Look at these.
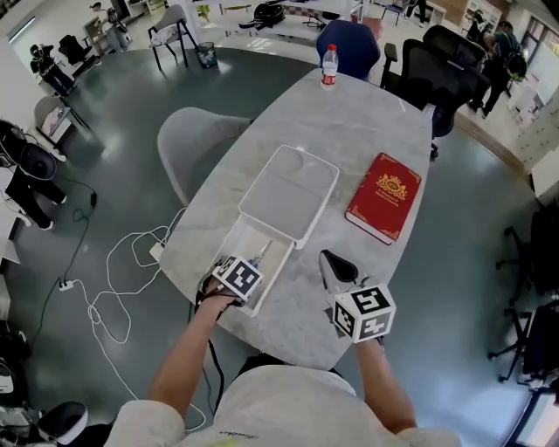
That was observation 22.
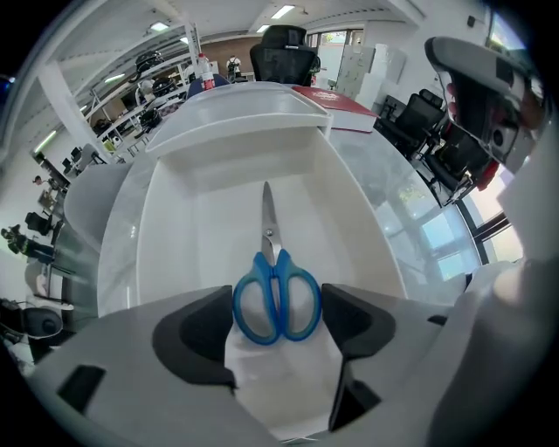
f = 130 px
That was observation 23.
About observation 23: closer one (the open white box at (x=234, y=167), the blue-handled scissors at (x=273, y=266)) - the blue-handled scissors
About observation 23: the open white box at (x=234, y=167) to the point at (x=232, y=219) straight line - 6.0 centimetres
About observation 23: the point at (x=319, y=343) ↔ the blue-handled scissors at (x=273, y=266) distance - 7.9 centimetres
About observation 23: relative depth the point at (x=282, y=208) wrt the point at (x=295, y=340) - 6.1 centimetres
